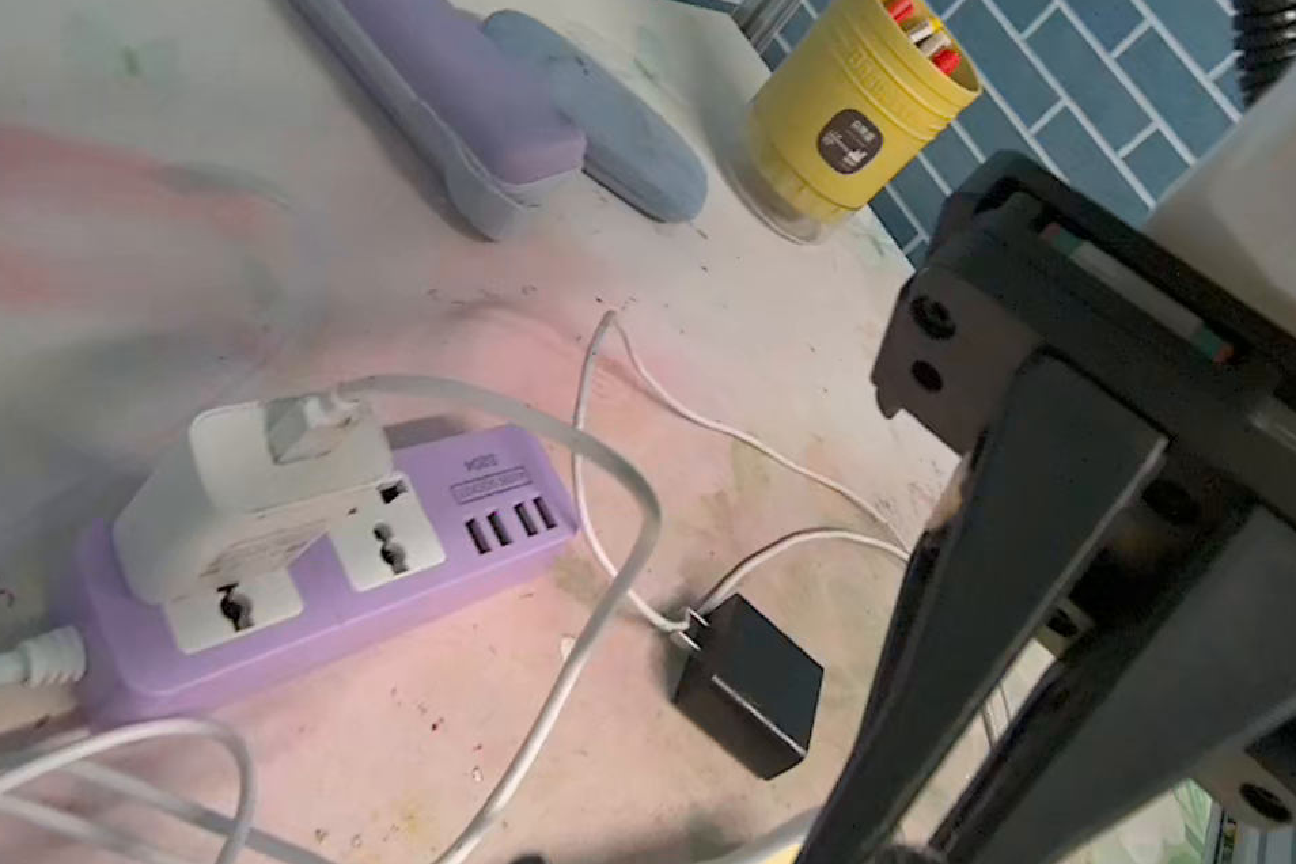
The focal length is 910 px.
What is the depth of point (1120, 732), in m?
0.115
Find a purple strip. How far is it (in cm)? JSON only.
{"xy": [273, 651], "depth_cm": 24.6}
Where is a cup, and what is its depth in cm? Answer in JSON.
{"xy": [859, 108], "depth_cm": 58.7}
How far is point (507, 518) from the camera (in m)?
0.318
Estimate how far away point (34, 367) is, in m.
0.274
